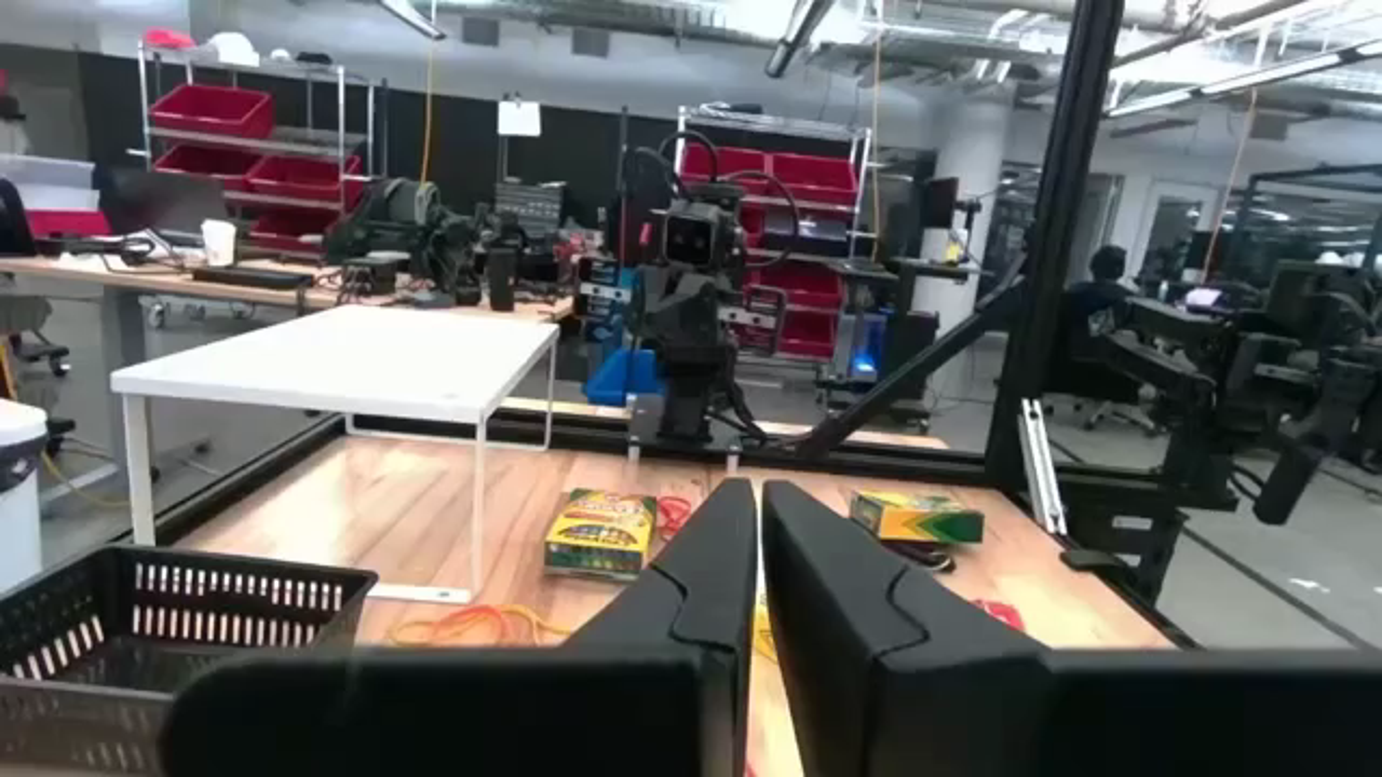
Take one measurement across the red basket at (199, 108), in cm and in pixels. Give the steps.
Actual size ≈ 55.6 cm
Opposite edges: (157, 103), (273, 116)
Size in the image = sqrt((273 - 157)^2 + (116 - 103)^2) = 117 px
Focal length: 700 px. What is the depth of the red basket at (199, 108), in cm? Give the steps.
Depth = focal length * actual size / size in the image = 700 * 55.6 / 117 = 332.6 cm
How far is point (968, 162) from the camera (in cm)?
410.3
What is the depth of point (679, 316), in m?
0.563
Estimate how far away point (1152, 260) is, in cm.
408.8
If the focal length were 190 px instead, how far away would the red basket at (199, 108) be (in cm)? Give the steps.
Depth = focal length * actual size / size in the image = 190 * 55.6 / 117 = 90.3 cm
